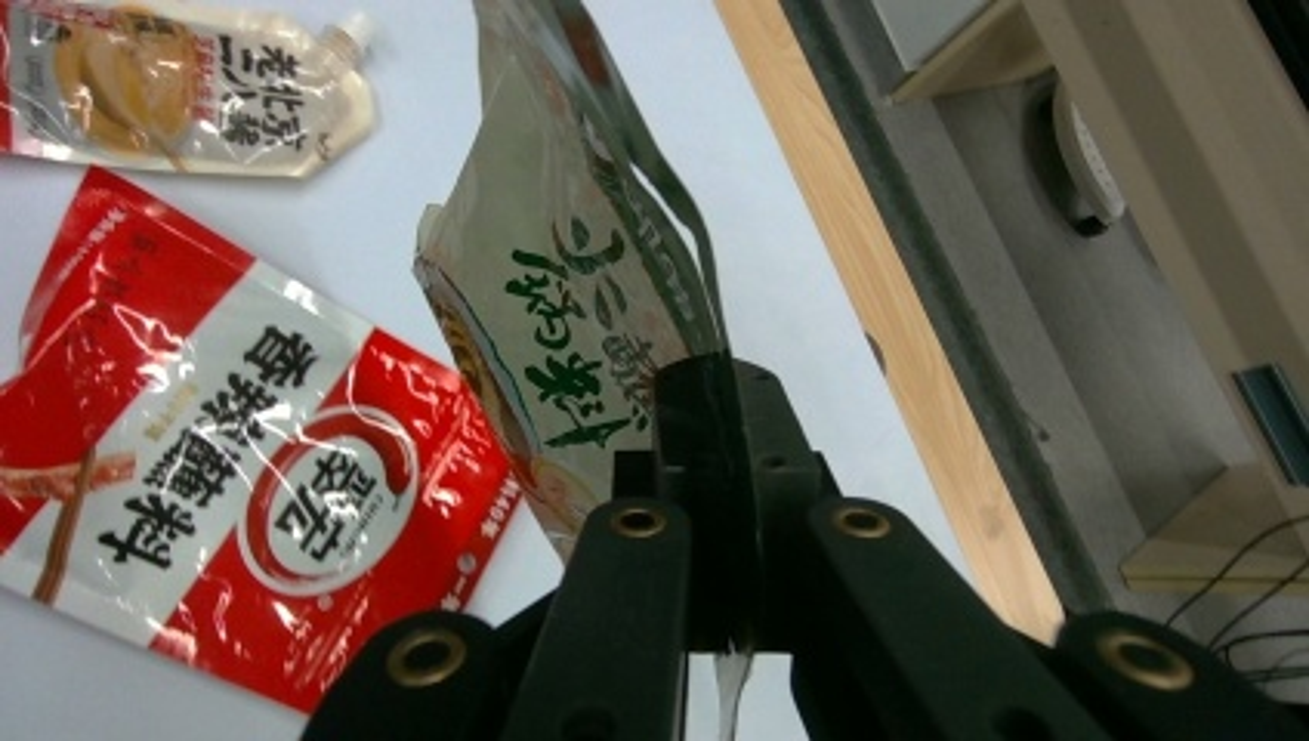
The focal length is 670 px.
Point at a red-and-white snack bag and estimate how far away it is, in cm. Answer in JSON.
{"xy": [260, 489], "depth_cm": 28.2}
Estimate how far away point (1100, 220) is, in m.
1.653
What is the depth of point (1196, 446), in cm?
164.3
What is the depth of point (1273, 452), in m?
1.142
